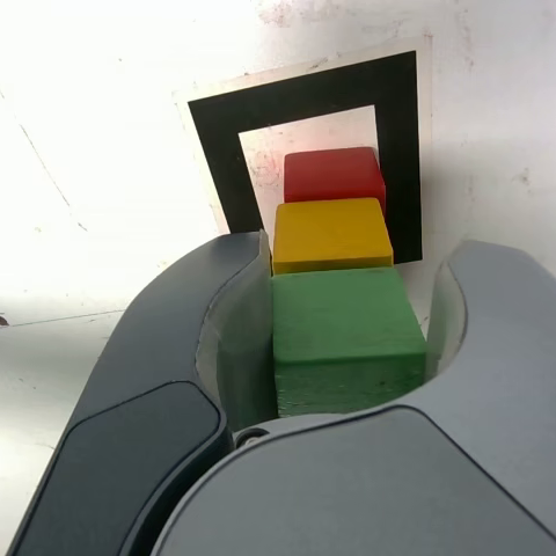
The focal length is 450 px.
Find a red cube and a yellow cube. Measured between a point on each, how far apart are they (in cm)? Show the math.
Red cube: pixel (338, 173), depth ~ 19.1 cm
Yellow cube: pixel (341, 234), depth ~ 15.9 cm
Gap in the image plane ~ 2.9 cm
Depth gap = 19.1 - 15.9 = 3.2 cm
Straight-line distance = sqrt(gap in the image plane**2 + depth gap**2) = sqrt(2.9**2 + 3.2**2) = 4.3 cm
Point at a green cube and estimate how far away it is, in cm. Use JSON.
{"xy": [349, 342], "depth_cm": 12.0}
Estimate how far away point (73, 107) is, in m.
0.20
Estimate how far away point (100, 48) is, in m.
0.19
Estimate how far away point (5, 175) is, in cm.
22.4
